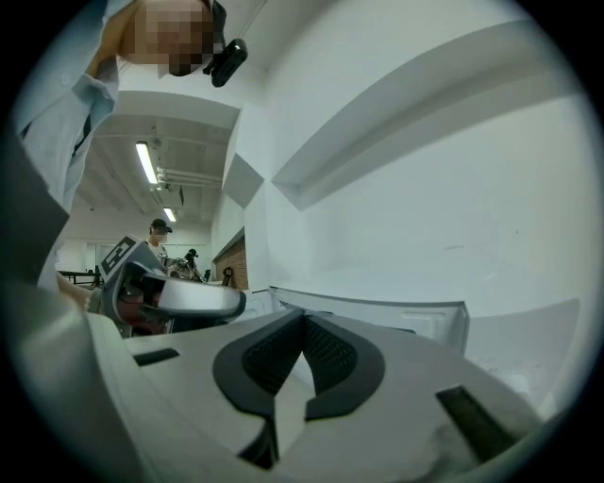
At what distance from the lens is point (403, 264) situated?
34.7 centimetres

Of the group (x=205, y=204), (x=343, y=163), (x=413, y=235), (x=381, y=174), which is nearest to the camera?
(x=413, y=235)

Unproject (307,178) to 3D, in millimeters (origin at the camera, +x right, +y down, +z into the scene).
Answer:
(17, -303, 668)

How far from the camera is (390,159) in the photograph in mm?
365

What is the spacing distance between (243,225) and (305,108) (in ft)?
3.210

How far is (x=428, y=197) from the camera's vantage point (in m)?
0.292

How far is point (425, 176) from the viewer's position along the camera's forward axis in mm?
294

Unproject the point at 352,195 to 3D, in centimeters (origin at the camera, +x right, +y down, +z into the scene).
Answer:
(17.3, -15.9, 48.0)

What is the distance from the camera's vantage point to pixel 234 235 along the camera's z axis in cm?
142.3

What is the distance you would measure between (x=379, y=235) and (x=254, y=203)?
645mm

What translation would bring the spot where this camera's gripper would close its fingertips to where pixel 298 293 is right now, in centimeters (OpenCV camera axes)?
(-0.2, 4.3, 14.0)

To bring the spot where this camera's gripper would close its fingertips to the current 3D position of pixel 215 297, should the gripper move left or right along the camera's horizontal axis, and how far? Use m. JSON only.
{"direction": "left", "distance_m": 0.069}

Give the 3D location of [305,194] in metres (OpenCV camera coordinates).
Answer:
(0.008, -0.225, 0.683)

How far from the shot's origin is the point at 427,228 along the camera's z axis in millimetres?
300

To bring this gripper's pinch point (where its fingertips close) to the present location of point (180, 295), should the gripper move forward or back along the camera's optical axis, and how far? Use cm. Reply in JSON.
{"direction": "back", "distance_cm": 1.9}

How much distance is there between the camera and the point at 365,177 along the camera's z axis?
0.435 m

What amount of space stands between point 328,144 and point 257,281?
2.309ft

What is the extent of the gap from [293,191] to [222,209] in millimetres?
2072

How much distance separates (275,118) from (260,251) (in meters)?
0.739

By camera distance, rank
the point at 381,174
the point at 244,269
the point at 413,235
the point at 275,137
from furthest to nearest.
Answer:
1. the point at 244,269
2. the point at 275,137
3. the point at 381,174
4. the point at 413,235

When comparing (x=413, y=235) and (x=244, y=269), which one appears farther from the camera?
(x=244, y=269)

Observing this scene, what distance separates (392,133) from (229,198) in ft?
6.165

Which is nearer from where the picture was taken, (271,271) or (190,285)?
(190,285)

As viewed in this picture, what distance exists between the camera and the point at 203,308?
0.095 meters

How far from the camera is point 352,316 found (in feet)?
0.533

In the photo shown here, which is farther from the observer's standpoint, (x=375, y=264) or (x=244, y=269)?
(x=244, y=269)

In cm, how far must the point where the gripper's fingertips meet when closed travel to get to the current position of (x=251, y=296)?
22.3
